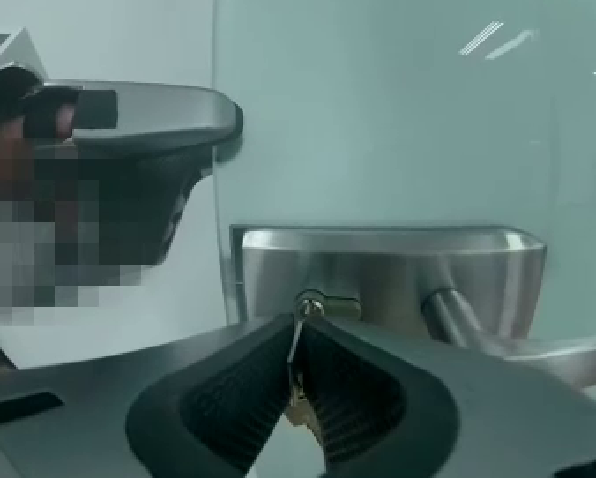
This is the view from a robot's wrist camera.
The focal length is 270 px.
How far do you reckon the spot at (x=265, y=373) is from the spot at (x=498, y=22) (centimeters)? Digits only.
21.1

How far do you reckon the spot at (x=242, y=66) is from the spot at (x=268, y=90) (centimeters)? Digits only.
2.4

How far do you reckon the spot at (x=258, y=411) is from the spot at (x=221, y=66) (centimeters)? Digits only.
17.5

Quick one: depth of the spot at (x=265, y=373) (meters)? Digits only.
0.099

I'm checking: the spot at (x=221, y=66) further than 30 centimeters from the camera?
No.

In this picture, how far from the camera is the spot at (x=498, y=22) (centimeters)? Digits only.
9.7

